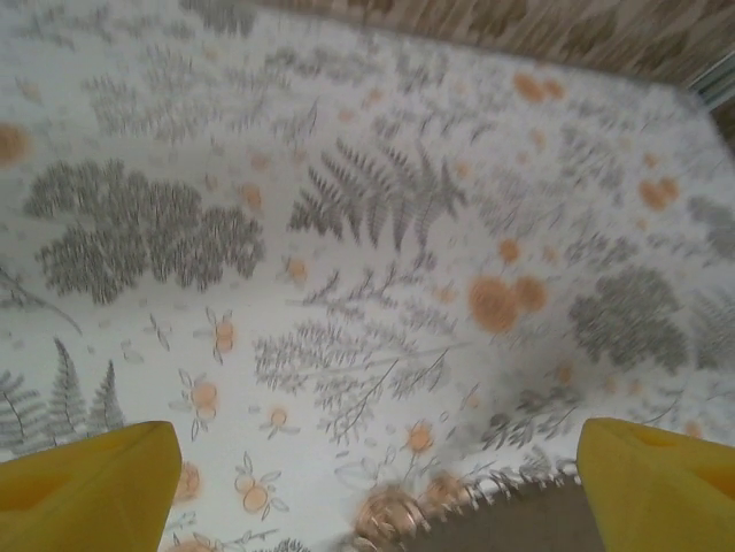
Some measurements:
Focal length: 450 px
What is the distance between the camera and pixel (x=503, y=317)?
34.3cm

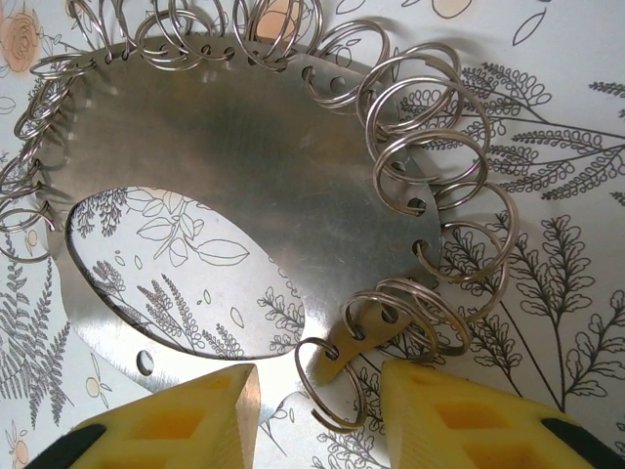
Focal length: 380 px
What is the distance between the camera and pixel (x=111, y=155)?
14.3cm

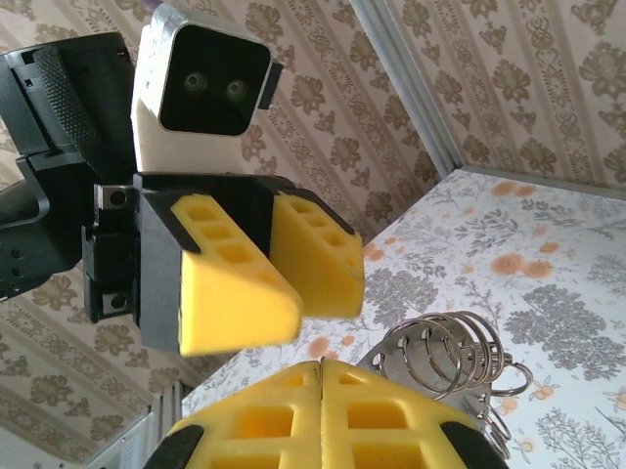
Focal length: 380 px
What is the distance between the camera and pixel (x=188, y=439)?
6.0cm

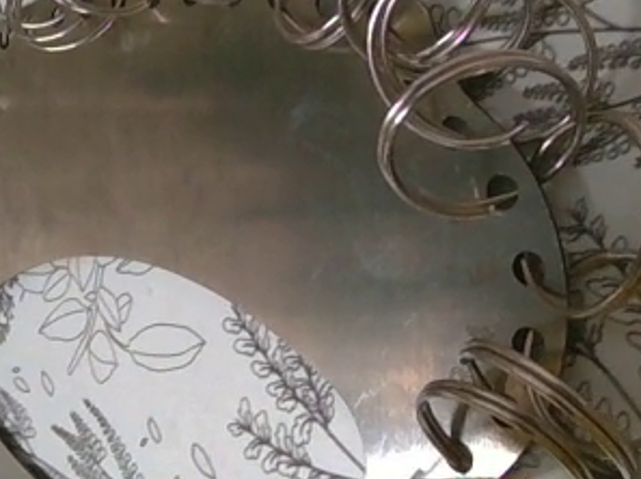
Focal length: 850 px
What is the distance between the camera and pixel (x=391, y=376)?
11.5cm

